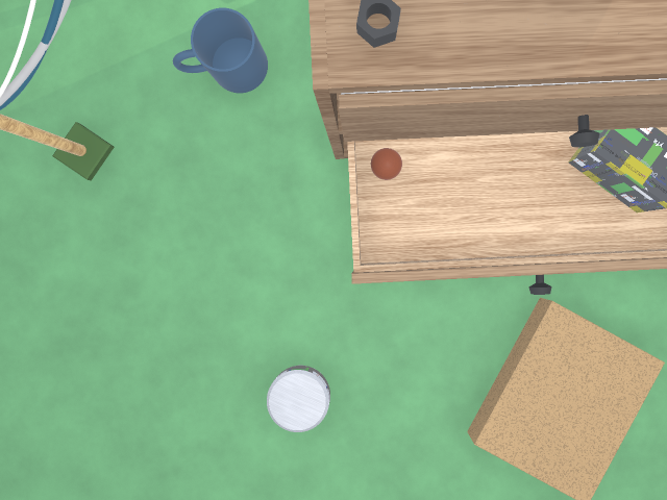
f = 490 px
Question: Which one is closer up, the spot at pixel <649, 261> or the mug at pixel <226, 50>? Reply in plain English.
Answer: In this photo, of the spot at pixel <649, 261> and the mug at pixel <226, 50>, the one closer to the camera is the spot at pixel <649, 261>.

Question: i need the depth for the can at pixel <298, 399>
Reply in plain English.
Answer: The can at pixel <298, 399> has a depth from the camera of 66.7 centimeters.

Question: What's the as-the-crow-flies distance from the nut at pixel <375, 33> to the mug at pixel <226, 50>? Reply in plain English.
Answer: The direct distance between the nut at pixel <375, 33> and the mug at pixel <226, 50> works out to 39.0 centimeters.

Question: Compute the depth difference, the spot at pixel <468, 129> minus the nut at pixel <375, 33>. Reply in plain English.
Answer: The depth of the spot at pixel <468, 129> minus the depth of the nut at pixel <375, 33> comes out to 12.2 centimeters.

